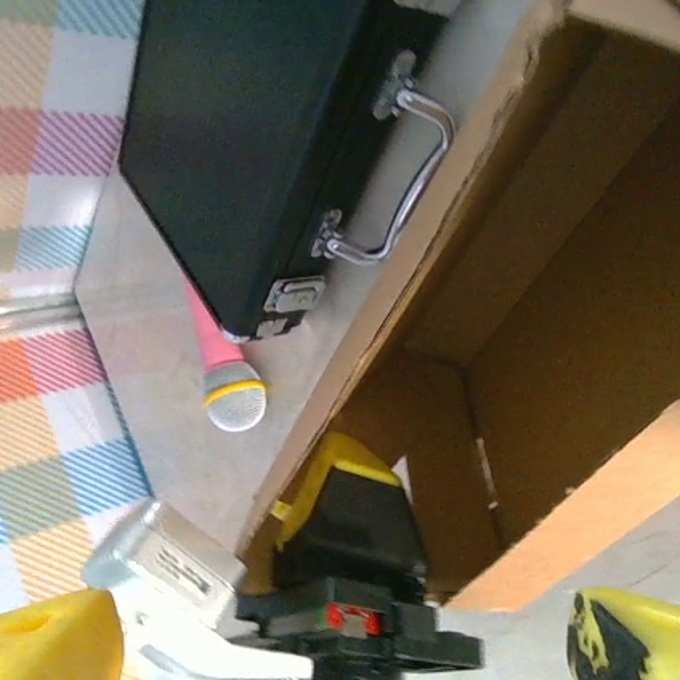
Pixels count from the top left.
**Identify whether the open box at column 599, row 316 is left or right of the gripper in the image.**
Right

**Is the separation between the microphone at column 225, row 374 and the tool tip below 620mm? Reply YES or NO.**
YES

**How far must you still advance to be level with the open box at column 599, row 316?**
About 172mm

